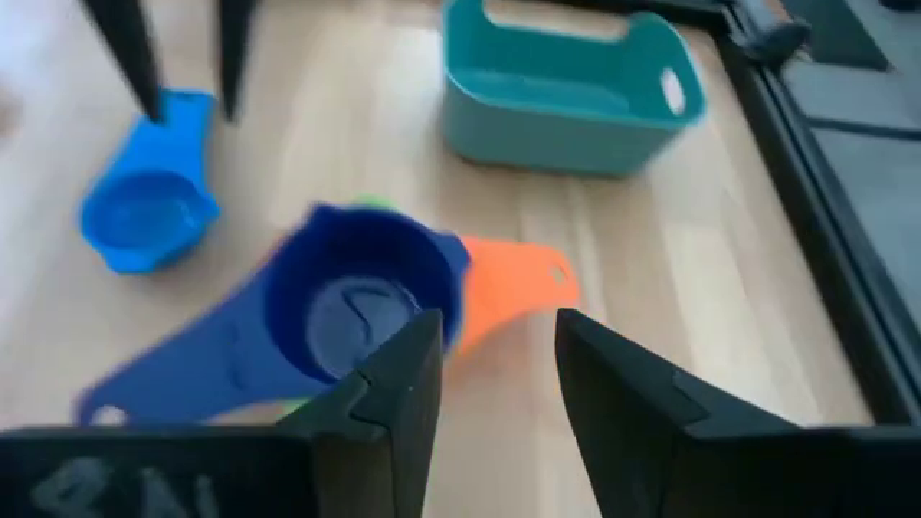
distance camera to the teal basket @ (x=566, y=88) - 34.1 cm
the teal basket lateral position vs fingertips - 6.7 cm to the right
Camera frame vertical offset sign from the gripper axis for the teal basket - up
